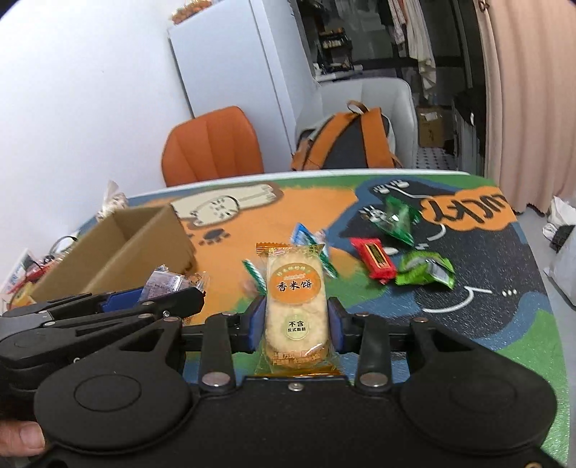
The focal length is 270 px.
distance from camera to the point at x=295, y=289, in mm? 140 mm
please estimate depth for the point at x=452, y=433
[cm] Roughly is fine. 3 cm
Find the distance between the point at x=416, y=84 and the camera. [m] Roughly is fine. 2.49 m
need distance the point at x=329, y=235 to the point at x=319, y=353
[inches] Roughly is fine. 10 in
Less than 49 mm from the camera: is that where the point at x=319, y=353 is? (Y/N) N
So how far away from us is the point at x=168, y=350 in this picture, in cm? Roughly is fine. 7 cm
